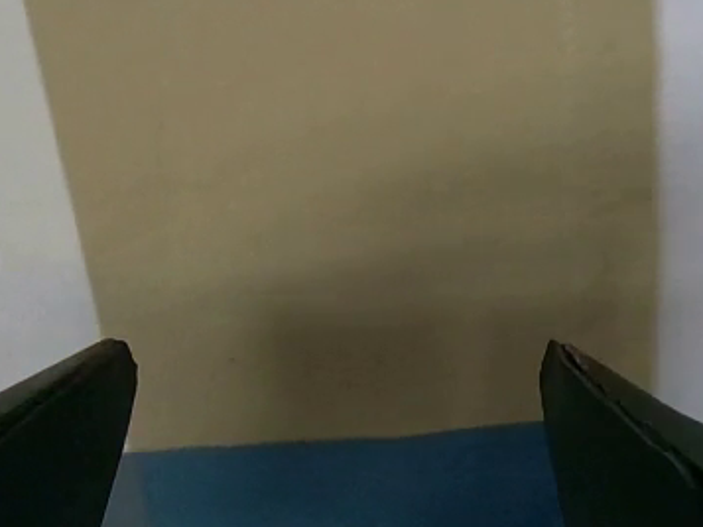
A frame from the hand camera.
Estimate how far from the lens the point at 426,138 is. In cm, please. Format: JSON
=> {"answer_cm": 19.4}
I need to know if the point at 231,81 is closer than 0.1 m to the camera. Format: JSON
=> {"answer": false}
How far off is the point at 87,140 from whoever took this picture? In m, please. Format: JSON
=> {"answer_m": 0.201}
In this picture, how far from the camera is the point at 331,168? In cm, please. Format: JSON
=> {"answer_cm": 19.8}
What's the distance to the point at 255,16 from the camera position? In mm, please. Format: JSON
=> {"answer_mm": 190}
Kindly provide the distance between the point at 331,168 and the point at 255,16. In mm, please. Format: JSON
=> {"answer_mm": 41}
